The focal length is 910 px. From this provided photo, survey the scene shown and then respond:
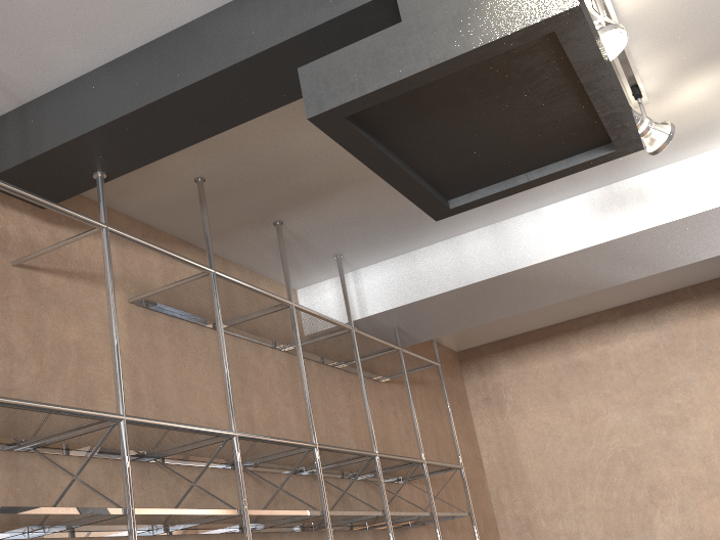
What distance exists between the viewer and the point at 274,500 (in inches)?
148

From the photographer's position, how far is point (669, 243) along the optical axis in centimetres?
416

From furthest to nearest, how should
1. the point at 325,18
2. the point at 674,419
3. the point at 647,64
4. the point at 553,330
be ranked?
the point at 553,330 → the point at 674,419 → the point at 647,64 → the point at 325,18

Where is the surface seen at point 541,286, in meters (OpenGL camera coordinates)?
(0.87, -0.08, -4.43)

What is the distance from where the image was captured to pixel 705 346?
608 centimetres

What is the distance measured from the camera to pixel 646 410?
6137mm

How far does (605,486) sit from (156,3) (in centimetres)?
489

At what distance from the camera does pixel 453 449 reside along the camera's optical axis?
19.8 feet

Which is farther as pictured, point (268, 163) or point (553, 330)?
point (553, 330)

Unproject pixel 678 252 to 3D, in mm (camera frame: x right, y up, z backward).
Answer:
(1481, 84, -4307)

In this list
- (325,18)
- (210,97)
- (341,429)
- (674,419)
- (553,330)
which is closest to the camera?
(325,18)

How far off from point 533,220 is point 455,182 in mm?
1861

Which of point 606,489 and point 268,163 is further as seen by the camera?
point 606,489

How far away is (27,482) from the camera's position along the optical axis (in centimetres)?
254

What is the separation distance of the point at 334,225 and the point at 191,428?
141 cm

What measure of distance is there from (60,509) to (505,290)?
2700 mm

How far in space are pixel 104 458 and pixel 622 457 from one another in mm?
4192

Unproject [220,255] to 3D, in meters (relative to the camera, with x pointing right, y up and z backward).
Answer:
(-0.61, 0.07, -3.95)

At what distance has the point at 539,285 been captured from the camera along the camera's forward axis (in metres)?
4.41

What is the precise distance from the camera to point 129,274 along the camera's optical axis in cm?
330

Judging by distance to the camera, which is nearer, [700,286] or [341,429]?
[341,429]

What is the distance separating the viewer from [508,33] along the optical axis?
5.56 ft

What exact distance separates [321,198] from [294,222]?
0.22 meters
